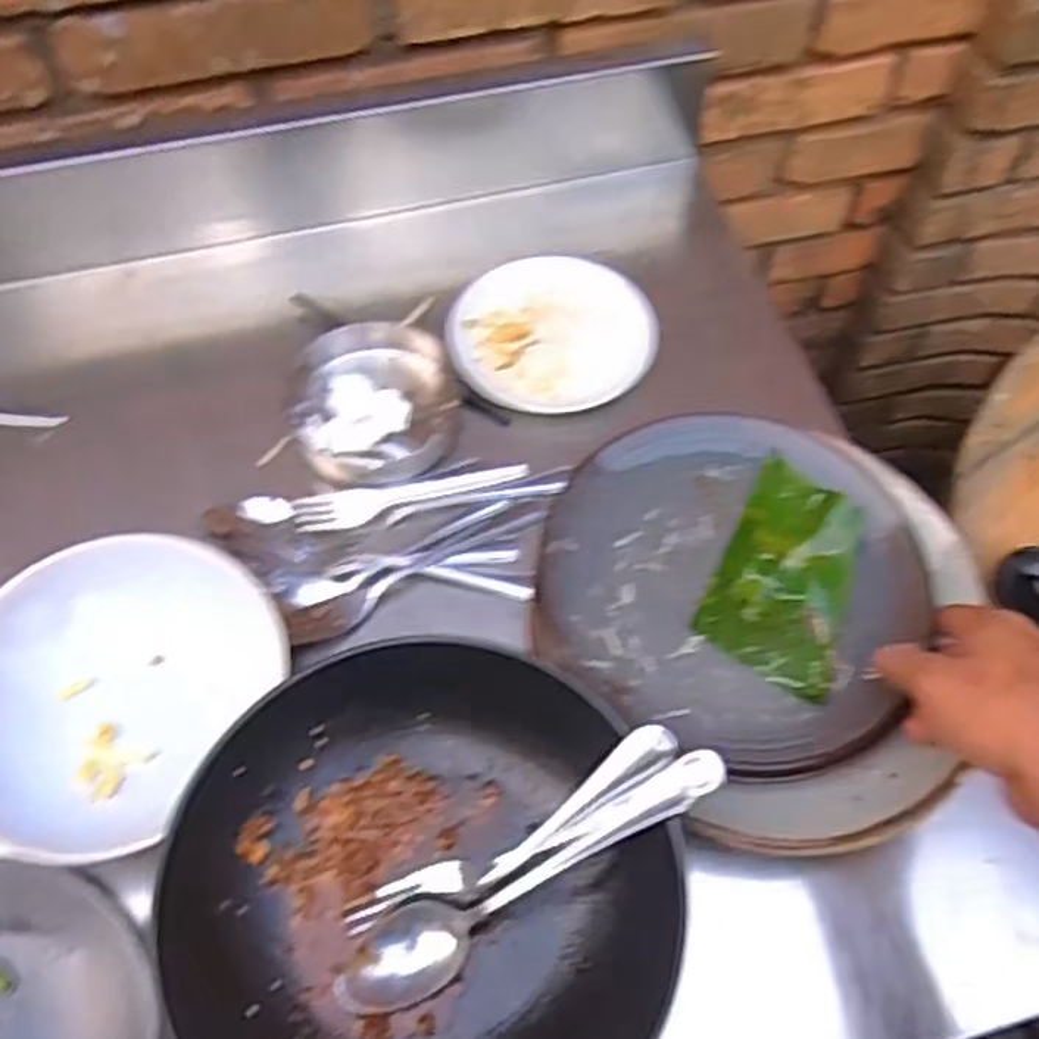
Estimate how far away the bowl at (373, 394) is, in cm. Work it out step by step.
Edges: (290, 403), (459, 403)
True size ≈ 11.5 cm
Apparent size = 459 - 290 = 169 px
Focal length ≈ 980 px
Depth = focal length · true size / apparent size = 980 · 11.5 / 169 = 66.7 cm
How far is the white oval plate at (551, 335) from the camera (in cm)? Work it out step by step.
Edges: (444, 335), (659, 335)
True size ≈ 16.0 cm
Apparent size = 659 - 444 = 215 px
Depth = focal length · true size / apparent size = 980 · 16.0 / 215 = 72.9 cm
